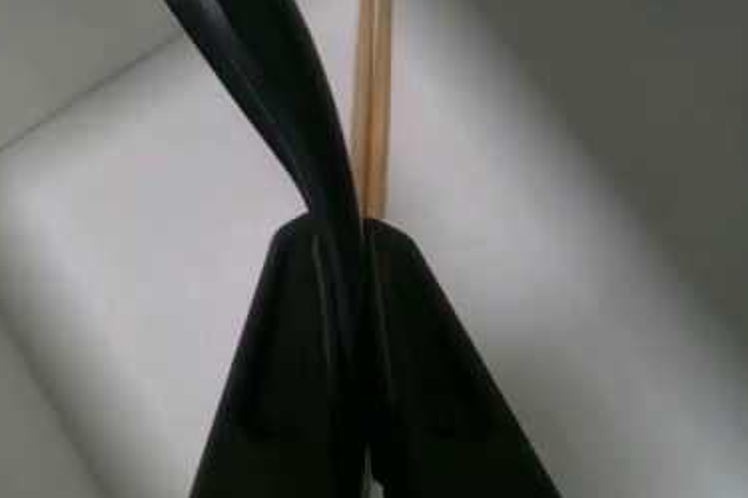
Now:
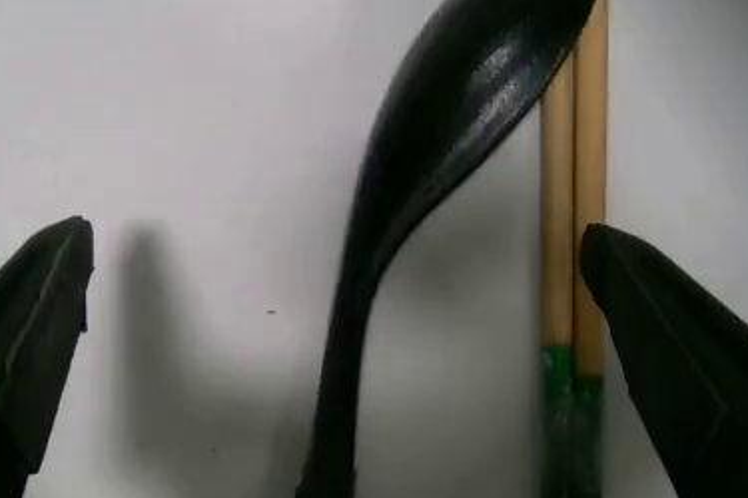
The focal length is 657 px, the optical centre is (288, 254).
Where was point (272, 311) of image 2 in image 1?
hidden
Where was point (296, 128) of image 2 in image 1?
hidden
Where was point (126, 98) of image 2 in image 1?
[223, 211]
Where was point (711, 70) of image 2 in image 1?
[576, 202]
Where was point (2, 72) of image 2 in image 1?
[152, 195]
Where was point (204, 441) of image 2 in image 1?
hidden
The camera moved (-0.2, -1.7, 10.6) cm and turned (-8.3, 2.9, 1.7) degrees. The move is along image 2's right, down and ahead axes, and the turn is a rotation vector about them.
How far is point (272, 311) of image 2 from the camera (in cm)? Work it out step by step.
Match in image 1: hidden, so can't triangulate
Estimated depth: about 16.2 cm
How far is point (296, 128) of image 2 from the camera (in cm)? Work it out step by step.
Match in image 1: hidden, so can't triangulate
Estimated depth: about 16.4 cm
